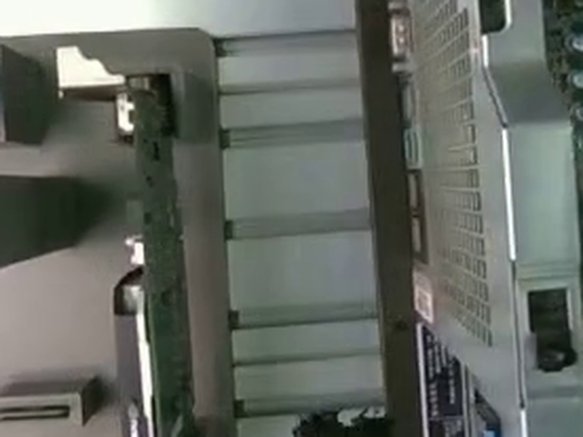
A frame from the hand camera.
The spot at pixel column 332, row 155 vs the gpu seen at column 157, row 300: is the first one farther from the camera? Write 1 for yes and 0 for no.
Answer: 1
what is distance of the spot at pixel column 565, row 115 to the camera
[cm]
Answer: The camera is 19.8 cm from the spot at pixel column 565, row 115.
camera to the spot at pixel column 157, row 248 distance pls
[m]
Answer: Depth: 0.292 m.
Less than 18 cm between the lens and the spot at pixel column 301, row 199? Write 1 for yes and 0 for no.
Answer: 0
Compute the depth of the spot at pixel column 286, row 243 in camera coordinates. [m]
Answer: 0.365 m, roughly.
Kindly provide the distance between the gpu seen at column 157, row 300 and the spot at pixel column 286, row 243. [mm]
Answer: Looks like 89 mm.
